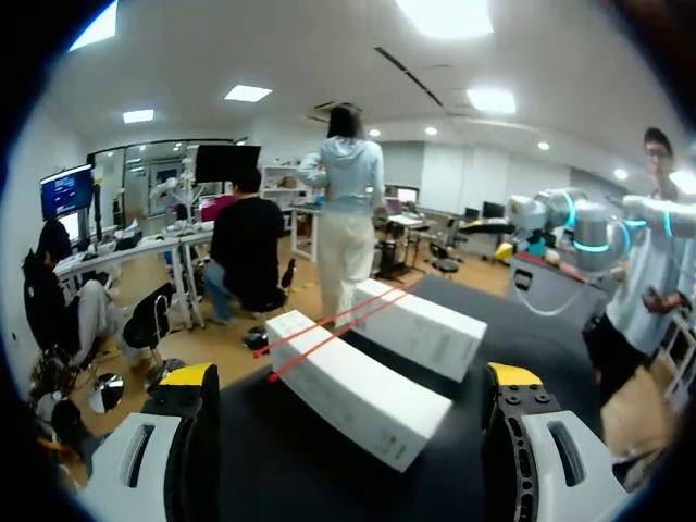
camera range to the point at 392,380 (m)	0.25
camera range to the point at 445,294 (m)	0.75
camera range to the point at 321,127 (m)	4.65
camera range to the point at 313,265 (m)	3.18
camera range to the point at 278,97 (m)	2.82
camera range to the point at 159,280 (m)	2.18
